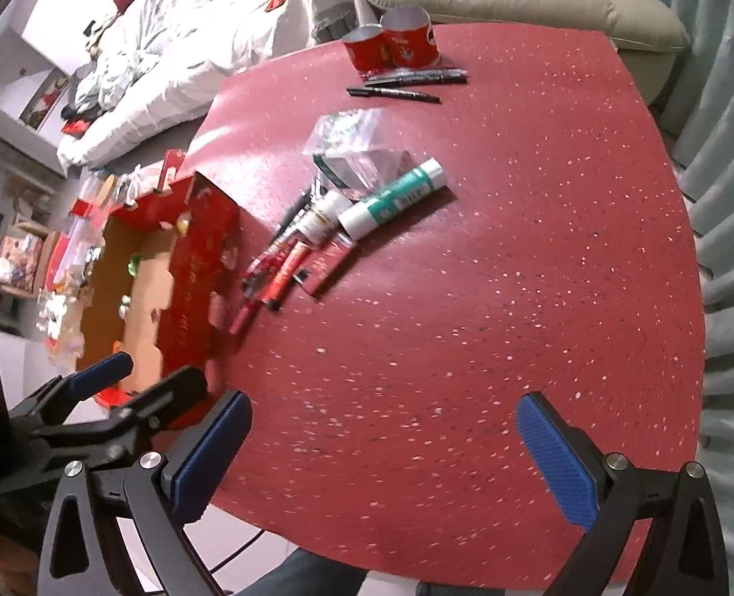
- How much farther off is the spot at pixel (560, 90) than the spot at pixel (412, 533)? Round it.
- approx. 6 centimetres
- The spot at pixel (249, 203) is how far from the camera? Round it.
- approx. 39 centimetres
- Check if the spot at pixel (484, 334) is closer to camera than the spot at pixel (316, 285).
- yes
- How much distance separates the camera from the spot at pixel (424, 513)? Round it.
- approx. 24 centimetres
